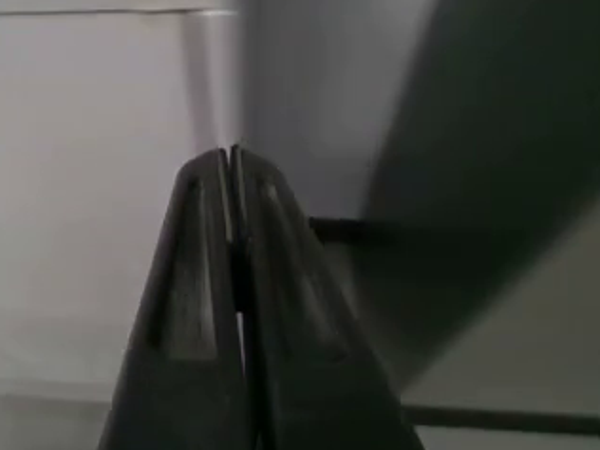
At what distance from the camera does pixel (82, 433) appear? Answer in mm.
940

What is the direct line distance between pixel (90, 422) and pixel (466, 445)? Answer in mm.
580

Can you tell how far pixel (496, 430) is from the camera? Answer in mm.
1032

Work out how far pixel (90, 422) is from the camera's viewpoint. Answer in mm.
946

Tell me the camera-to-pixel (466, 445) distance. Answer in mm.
1017

